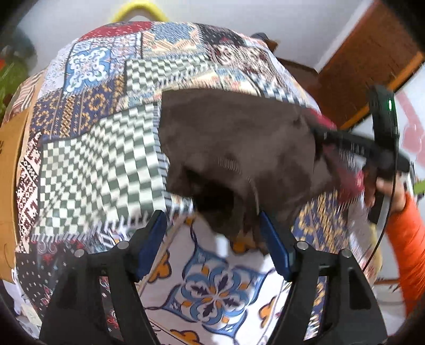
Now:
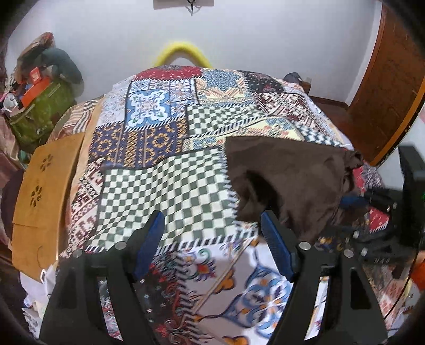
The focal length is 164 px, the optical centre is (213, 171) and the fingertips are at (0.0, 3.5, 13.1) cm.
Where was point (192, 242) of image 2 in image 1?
[117, 220]
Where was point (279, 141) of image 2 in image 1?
[228, 94]
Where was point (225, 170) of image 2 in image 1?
[157, 128]
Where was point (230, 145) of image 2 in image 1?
[168, 99]
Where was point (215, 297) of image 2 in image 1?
[152, 287]
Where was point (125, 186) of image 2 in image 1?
[61, 160]
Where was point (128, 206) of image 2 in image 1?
[63, 182]
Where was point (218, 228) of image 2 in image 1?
[144, 202]
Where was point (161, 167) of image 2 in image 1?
[93, 133]
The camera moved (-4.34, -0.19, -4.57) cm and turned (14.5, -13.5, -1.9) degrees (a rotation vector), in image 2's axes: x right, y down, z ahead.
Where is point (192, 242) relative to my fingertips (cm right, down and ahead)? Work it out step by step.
Match in image 1: (117, 220)
Lens distortion: too large to triangulate
Depth by eye ≈ 20.0 cm
Right of the camera ≈ -2.8 cm
Down from the camera ≈ 9.4 cm
Offset = (right, down, depth) − fingertips = (-2.8, 9.4, 20.0) − (0.0, 3.5, 13.1) = (-2.8, 5.9, 6.9) cm
Would closing now pinch that exact spot? no
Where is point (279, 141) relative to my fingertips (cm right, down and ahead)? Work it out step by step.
Match in image 1: (228, 94)
Lens distortion: too large to triangulate
Depth by eye ≈ 28.3 cm
Right of the camera ≈ 12.2 cm
Down from the camera ≈ -5.5 cm
Offset = (right, down, depth) − fingertips = (12.2, -5.5, 28.3) − (0.0, 3.5, 13.1) = (12.2, -9.0, 15.2) cm
Would closing now pinch that exact spot? no
